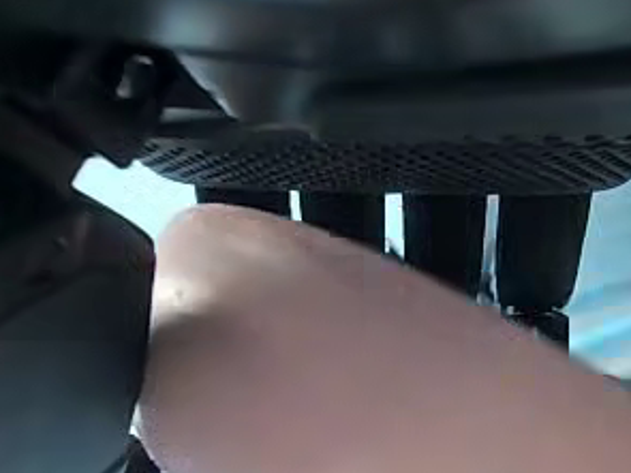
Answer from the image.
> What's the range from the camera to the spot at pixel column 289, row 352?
Roughly 0.077 metres
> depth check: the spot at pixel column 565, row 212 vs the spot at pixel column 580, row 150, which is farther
The spot at pixel column 565, row 212
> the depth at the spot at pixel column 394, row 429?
Roughly 0.066 metres
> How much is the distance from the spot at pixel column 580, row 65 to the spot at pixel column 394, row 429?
Roughly 0.039 metres
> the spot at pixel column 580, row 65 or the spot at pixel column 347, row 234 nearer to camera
The spot at pixel column 580, row 65
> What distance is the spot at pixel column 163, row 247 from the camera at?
Roughly 0.100 metres
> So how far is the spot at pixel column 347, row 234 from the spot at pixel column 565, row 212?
Roughly 0.039 metres
